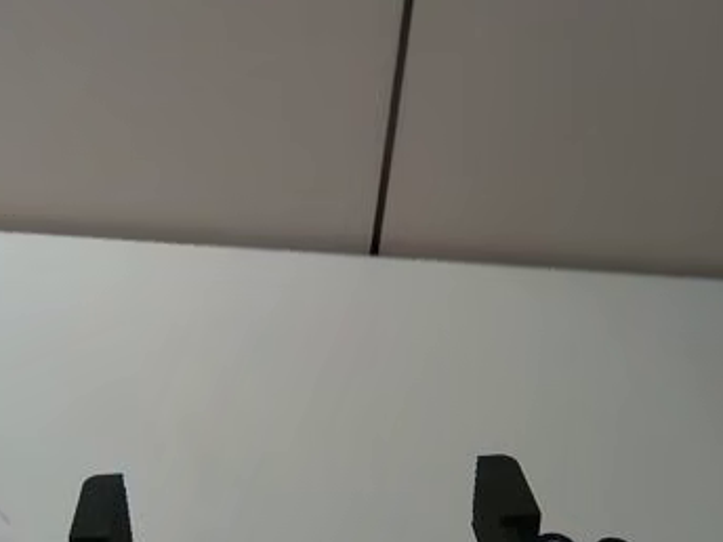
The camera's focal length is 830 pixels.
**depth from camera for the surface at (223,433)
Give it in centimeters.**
32.3 cm

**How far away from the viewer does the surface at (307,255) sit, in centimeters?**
40.5 cm

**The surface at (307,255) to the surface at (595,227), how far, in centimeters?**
13.9 cm

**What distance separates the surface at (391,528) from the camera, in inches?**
11.9 in

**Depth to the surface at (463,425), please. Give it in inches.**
13.4 in

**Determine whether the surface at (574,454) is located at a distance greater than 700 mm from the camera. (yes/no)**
no

